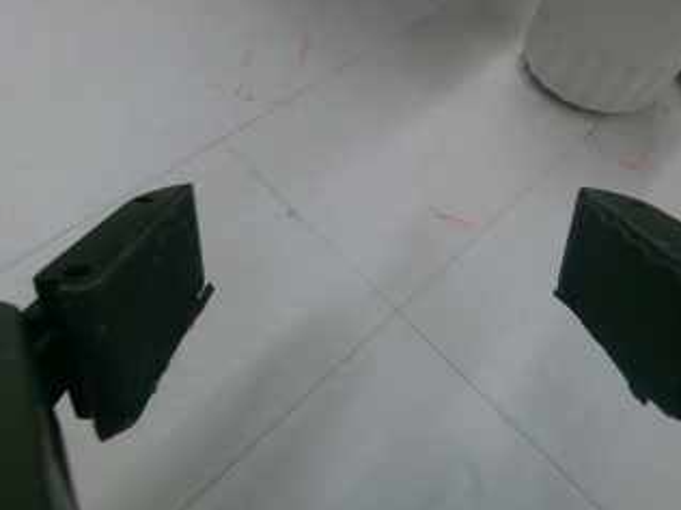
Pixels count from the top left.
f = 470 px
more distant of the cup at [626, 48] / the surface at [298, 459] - the cup at [626, 48]
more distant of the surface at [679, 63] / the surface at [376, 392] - the surface at [679, 63]
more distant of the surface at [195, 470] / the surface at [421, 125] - the surface at [421, 125]
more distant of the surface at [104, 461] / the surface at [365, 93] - the surface at [365, 93]
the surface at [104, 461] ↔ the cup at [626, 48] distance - 8.3 inches
